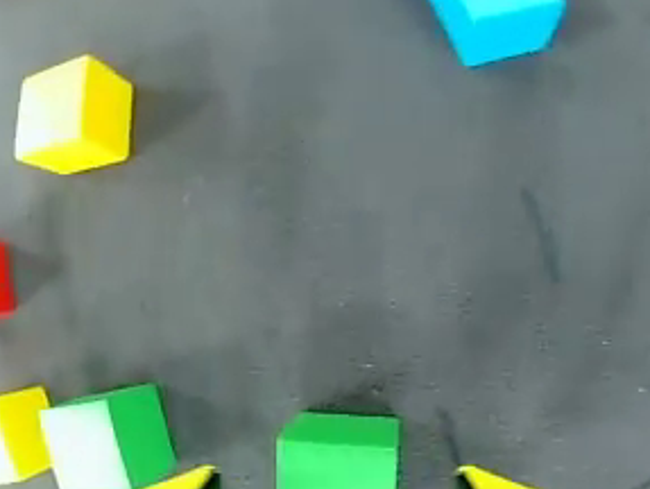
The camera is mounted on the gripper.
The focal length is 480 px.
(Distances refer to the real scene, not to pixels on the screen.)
Q1. What's the as-the-crow-flies distance from pixel (x=594, y=193) to pixel (x=413, y=209)?
A1. 5.8 centimetres or so.

Q2. Based on this photo, what's the distance between pixel (x=180, y=467) and pixel (x=62, y=175)?
A2. roughly 11.7 centimetres

Q3. Find a yellow cube. Give the pixel, then the depth in centimeters. It may not be in the frame, in which case answer "None".
A3. (x=3, y=433), 12.7 centimetres

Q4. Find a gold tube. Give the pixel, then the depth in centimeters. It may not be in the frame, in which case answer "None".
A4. None

